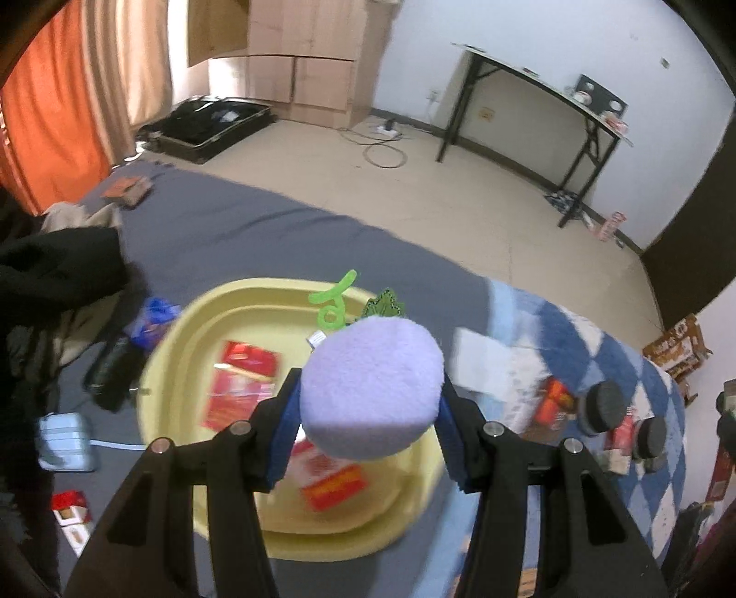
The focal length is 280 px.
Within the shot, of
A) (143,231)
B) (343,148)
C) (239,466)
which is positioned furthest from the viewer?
(343,148)

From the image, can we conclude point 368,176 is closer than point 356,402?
No

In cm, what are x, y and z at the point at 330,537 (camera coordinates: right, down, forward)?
(-2.7, 18.9, 16.9)

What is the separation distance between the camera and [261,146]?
123.1cm

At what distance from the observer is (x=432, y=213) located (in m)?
1.153

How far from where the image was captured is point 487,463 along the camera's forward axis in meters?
0.065

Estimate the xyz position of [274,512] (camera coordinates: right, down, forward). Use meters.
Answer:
(-0.074, 0.175, 0.181)

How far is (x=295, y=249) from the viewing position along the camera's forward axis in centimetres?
32.7

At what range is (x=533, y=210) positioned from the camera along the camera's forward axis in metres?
1.362

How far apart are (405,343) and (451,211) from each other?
1.233 meters

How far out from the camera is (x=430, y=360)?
100 millimetres

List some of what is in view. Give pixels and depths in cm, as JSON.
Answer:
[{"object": "blue-and-white checked rug", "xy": [594, 341], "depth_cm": 32.2}, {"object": "grey blanket", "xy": [257, 239], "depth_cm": 32.4}, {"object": "pale yellow plastic oval tray", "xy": [183, 341], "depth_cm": 22.8}]

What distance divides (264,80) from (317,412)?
182.6 centimetres

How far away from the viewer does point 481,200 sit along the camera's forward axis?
4.213ft

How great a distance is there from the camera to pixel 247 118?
116.9 centimetres

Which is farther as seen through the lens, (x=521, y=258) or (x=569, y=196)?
(x=569, y=196)

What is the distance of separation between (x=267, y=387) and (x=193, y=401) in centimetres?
7.7

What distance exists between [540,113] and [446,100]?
2.039 ft
